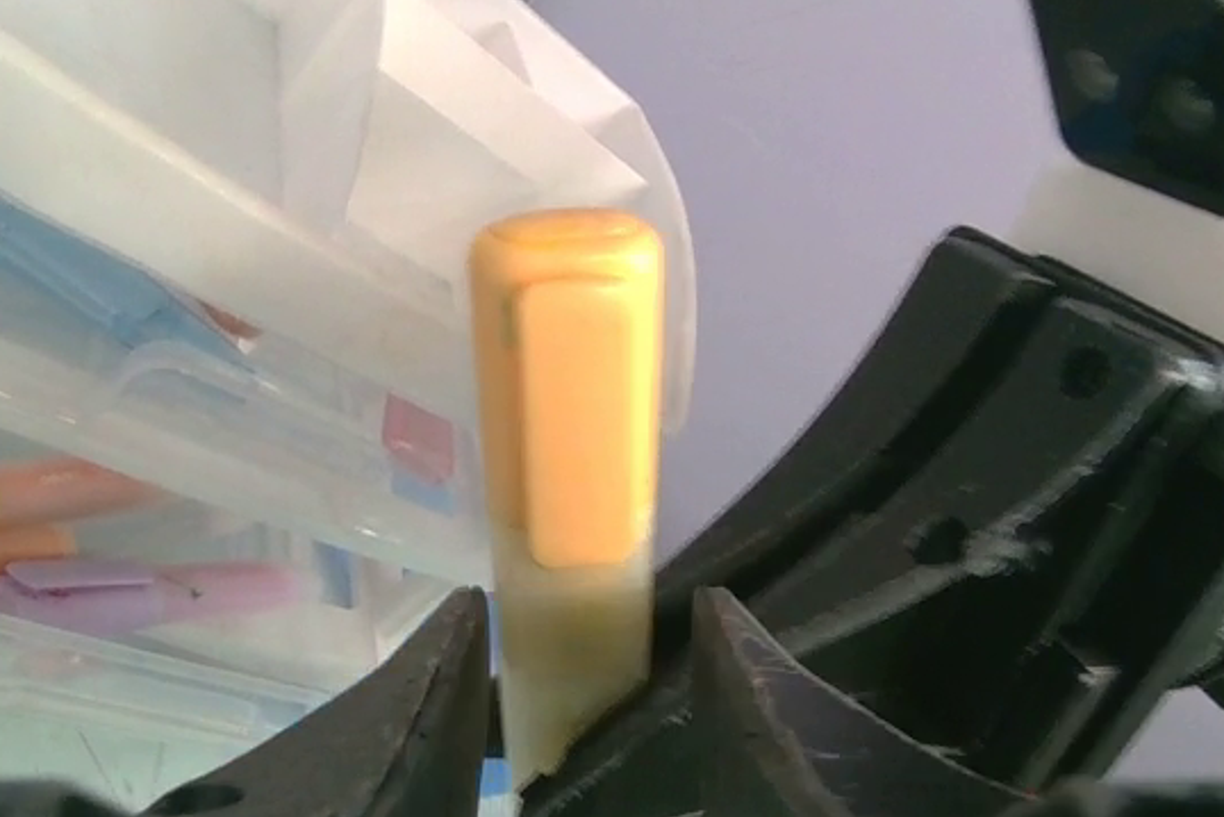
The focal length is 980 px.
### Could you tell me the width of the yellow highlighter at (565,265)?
around 0.022 m

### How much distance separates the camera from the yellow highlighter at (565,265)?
around 0.112 m

